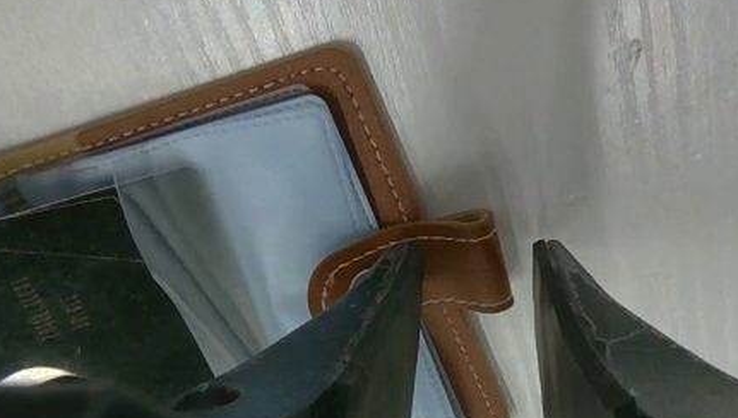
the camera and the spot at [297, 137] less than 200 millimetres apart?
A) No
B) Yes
B)
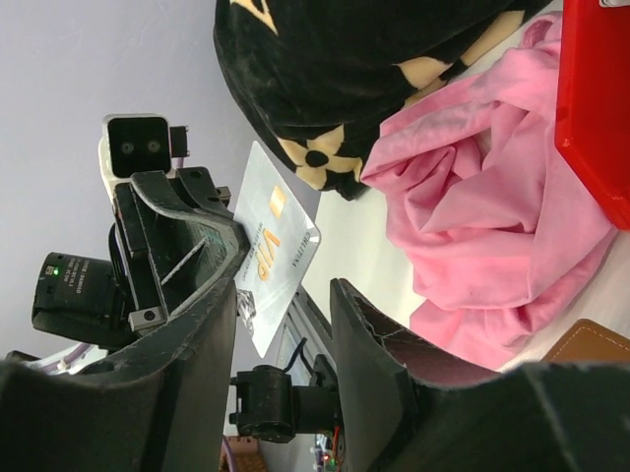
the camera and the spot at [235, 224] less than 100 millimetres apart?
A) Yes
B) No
B)
